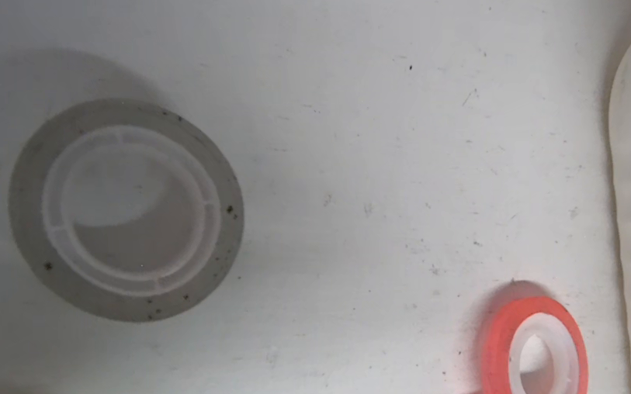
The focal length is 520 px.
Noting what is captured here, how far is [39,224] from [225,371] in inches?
2.26

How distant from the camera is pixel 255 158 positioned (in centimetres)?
15.6

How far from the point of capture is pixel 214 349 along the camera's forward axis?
0.148 m

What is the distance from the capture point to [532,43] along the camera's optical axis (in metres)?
0.194

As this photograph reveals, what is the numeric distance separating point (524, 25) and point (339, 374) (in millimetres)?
136

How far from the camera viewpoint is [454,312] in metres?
0.177

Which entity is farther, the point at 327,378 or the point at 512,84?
the point at 512,84

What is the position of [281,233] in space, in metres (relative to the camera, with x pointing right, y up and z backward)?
(-0.009, -0.011, -0.157)

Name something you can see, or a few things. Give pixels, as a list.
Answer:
- greyish clear roll (124, 210)

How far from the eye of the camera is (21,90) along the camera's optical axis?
139 millimetres

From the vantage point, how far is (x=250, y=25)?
0.157m

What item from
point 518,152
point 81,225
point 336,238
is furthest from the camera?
point 518,152

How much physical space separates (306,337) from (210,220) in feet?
0.152

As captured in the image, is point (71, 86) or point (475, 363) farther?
point (475, 363)

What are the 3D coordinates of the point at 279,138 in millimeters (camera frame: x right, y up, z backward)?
(-9, 15, -158)

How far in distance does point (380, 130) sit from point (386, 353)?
0.222 ft

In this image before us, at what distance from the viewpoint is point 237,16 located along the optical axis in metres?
0.156

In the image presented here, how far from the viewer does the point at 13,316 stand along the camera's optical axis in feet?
0.441
